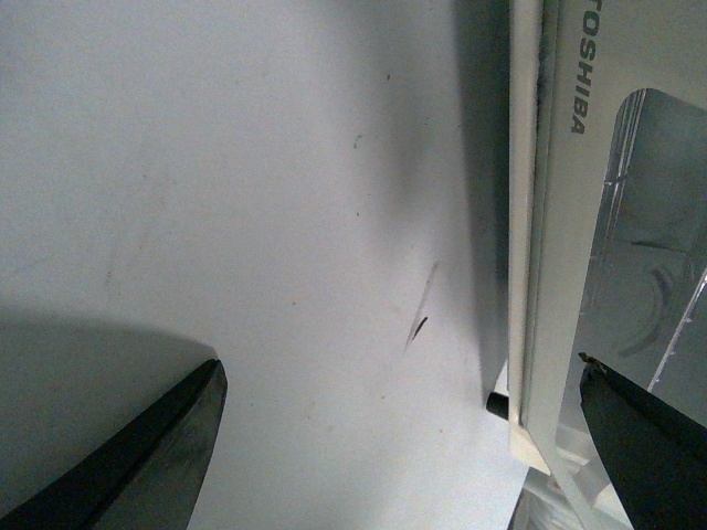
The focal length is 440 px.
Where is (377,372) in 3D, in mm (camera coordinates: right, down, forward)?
(9, 39, 169)

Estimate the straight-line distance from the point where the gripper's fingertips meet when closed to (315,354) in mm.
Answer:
36

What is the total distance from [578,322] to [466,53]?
0.415ft

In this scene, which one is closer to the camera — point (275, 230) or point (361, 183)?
point (275, 230)

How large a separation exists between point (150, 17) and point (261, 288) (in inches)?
2.29

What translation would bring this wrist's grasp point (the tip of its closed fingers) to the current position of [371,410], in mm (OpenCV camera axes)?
(-2, 34, 73)

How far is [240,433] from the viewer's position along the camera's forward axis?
11.2 centimetres

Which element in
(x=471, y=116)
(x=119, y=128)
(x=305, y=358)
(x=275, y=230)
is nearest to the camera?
(x=119, y=128)

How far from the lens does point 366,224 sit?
0.136 m

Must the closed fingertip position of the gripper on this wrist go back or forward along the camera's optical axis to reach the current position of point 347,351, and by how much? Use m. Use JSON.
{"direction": "forward", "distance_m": 0.045}

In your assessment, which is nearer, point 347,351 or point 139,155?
point 139,155

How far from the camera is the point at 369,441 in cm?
18.0

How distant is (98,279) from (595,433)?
0.336 ft

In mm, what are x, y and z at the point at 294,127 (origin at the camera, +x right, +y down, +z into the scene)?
(-13, -33, 100)

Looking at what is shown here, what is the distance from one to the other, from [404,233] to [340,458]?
0.086 m

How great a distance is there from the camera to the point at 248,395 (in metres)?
0.111

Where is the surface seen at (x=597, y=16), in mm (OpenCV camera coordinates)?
(64, -67, 114)

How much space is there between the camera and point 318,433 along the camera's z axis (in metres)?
0.144

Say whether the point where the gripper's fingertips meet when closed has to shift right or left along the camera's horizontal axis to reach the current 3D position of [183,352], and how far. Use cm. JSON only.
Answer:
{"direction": "left", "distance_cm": 4.4}

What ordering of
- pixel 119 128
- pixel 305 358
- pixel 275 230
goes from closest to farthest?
pixel 119 128, pixel 275 230, pixel 305 358

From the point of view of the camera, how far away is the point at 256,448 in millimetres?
119

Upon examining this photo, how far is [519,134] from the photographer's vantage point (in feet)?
0.481

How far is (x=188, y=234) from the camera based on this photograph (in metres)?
0.085

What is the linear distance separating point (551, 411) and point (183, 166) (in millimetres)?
261

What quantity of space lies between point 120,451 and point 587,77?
0.476 feet

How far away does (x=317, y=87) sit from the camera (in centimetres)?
10.3
